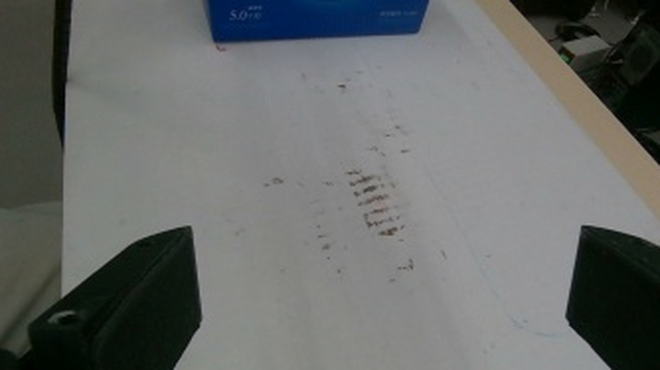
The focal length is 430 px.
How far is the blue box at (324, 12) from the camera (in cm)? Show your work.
True span ≈ 24.2 cm
Endpoints: (208, 12), (423, 12)
Span in the image = 423 - 208 = 215 px
Depth = focal length × true span / span in the image = 430 × 24.2 / 215 = 48.4 cm
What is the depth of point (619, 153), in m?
0.476
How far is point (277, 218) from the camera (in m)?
0.346
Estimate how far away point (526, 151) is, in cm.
43.4
